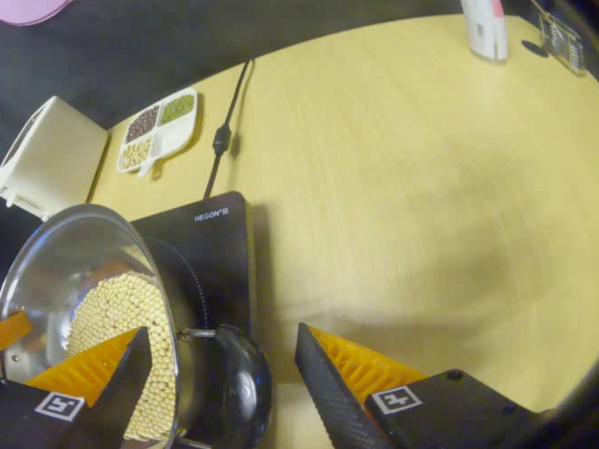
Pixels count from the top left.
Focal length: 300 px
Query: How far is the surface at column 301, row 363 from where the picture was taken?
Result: 13.3 cm
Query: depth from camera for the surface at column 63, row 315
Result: 22.2 cm
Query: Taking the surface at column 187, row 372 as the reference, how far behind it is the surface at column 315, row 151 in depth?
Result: 13.9 cm
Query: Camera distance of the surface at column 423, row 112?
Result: 24.1 cm
